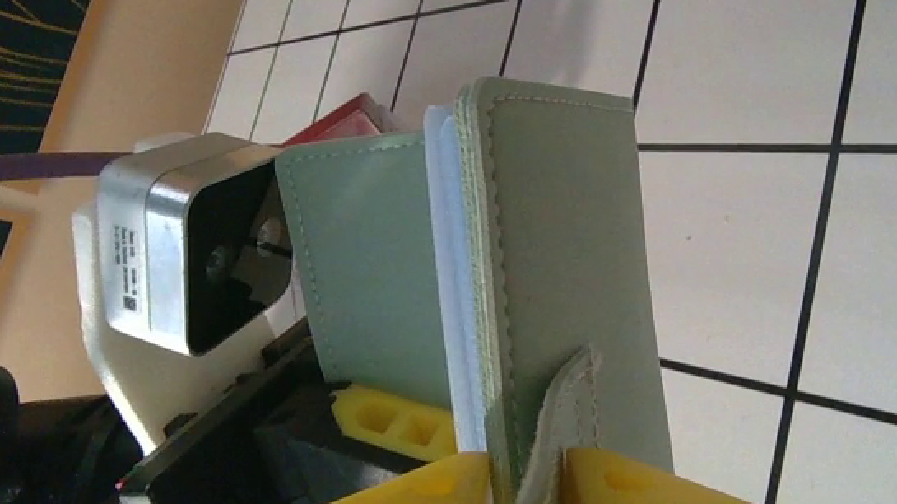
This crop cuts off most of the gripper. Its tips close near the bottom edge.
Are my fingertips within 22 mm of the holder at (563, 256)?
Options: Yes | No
No
